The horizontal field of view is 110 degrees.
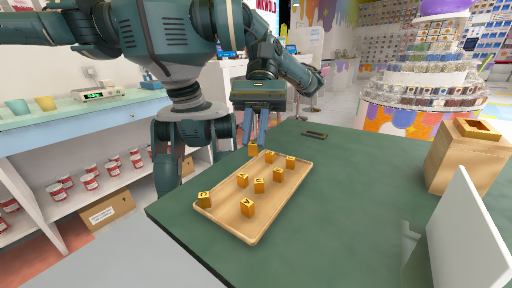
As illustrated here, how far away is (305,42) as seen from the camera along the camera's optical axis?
368.8 cm

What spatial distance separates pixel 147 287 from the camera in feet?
0.674

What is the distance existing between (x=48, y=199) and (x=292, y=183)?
1.757 meters

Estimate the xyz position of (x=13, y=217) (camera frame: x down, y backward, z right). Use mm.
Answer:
(448, -1100, -1479)

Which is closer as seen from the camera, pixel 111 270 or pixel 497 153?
pixel 111 270

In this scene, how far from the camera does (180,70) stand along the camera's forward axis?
570mm

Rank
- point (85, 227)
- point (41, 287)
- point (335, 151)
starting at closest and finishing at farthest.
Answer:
1. point (41, 287)
2. point (335, 151)
3. point (85, 227)

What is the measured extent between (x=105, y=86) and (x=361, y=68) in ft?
26.750

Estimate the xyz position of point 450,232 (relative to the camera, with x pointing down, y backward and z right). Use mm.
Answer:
(91, -186, 201)

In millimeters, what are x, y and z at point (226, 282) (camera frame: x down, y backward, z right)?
(163, -212, -35)

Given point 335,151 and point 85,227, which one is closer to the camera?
point 335,151

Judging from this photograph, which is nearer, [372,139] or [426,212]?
[426,212]

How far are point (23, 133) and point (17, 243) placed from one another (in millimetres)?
952

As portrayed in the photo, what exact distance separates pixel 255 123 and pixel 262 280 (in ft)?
6.860

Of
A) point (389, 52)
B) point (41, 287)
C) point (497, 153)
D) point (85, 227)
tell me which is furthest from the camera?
point (389, 52)

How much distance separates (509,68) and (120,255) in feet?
31.126

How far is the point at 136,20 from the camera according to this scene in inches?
17.94

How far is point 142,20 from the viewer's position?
445 millimetres

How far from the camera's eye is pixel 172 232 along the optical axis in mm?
269

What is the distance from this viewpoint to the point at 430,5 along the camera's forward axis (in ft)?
4.865

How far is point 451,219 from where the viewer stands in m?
0.191

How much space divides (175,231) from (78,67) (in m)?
1.839

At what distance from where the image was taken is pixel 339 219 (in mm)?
276
